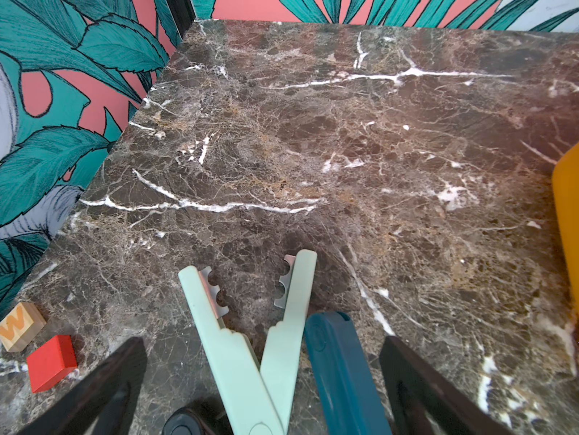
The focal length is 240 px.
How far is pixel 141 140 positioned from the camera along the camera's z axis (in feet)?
0.986

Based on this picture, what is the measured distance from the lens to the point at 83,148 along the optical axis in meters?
0.311

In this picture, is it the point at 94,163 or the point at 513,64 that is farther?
the point at 94,163

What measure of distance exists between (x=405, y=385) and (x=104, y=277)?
269 mm

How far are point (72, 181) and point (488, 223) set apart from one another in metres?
0.485

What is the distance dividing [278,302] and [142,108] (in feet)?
1.041

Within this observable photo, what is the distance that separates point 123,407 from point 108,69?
414mm

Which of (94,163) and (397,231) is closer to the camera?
(397,231)

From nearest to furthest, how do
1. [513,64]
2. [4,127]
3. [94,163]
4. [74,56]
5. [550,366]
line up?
1. [550,366]
2. [4,127]
3. [74,56]
4. [513,64]
5. [94,163]

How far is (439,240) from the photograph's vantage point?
23.4 centimetres

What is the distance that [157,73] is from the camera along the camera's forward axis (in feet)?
1.362

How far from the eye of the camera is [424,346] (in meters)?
0.202

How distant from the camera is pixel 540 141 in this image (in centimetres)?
26.9

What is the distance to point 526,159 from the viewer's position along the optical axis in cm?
26.2

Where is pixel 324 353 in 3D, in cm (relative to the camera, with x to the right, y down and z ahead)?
(2.2, 8.8, 17.5)

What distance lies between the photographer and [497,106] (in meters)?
0.289

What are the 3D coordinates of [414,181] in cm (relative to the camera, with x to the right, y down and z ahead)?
(12.2, -3.4, 25.8)
